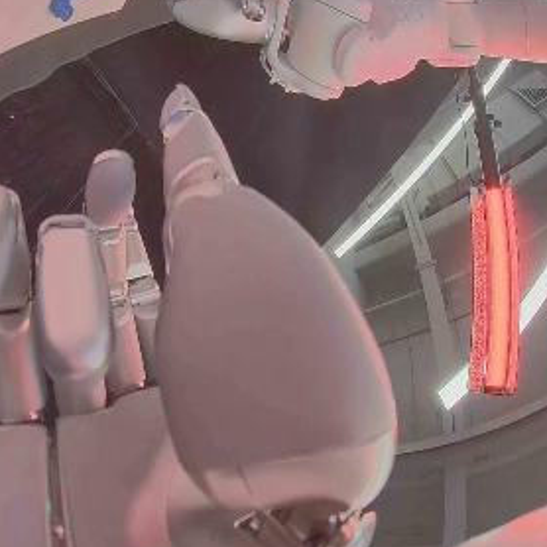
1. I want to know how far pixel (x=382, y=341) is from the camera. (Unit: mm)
2844 millimetres
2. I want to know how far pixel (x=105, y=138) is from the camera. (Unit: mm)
631 millimetres
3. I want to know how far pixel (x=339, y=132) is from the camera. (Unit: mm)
1158 millimetres
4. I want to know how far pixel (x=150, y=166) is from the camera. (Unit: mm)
747 millimetres
